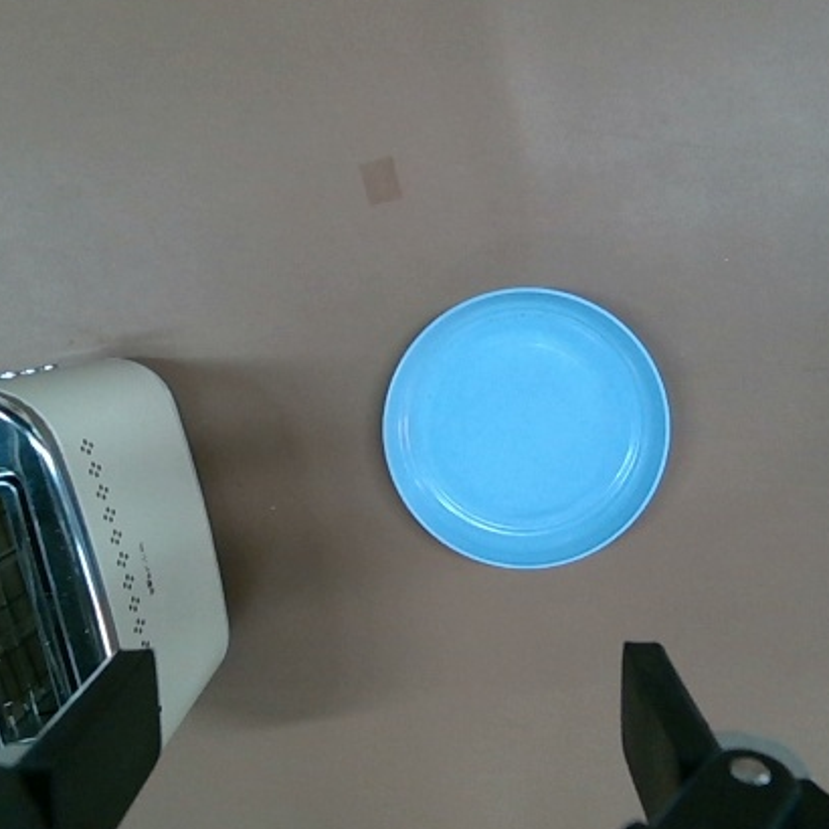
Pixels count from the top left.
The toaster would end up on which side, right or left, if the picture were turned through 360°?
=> Left.
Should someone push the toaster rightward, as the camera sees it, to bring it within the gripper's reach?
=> Yes.
